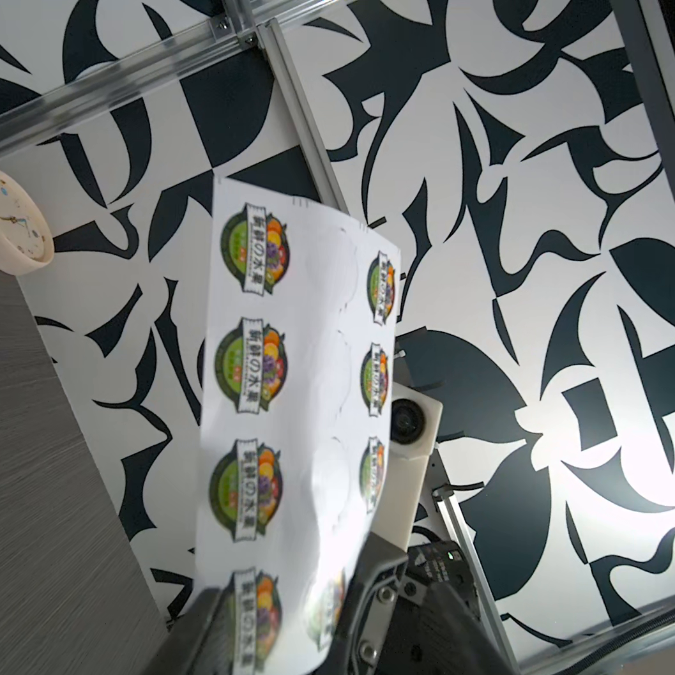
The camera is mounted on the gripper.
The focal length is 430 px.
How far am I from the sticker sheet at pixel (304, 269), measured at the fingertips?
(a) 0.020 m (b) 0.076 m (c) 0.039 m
b

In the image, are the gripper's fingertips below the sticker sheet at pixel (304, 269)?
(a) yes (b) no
a

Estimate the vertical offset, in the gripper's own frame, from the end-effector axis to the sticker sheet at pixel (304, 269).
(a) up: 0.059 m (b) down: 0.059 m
a

